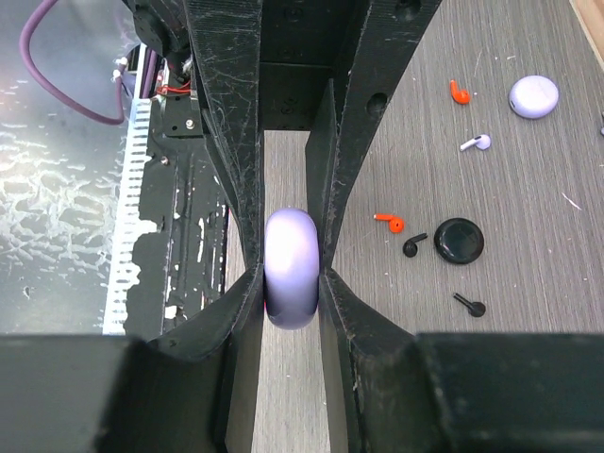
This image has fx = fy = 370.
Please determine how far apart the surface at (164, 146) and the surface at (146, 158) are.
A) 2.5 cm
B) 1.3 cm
A
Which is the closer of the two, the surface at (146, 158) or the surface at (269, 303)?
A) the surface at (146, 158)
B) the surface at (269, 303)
B
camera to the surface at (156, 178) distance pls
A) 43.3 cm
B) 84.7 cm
A
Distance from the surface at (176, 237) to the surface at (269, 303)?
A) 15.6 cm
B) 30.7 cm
B
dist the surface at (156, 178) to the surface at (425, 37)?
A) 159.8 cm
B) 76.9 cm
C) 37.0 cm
C
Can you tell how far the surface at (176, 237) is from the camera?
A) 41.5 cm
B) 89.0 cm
A
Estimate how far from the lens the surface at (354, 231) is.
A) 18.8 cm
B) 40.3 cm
B
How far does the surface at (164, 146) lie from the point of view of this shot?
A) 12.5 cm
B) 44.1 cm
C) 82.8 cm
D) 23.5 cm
B
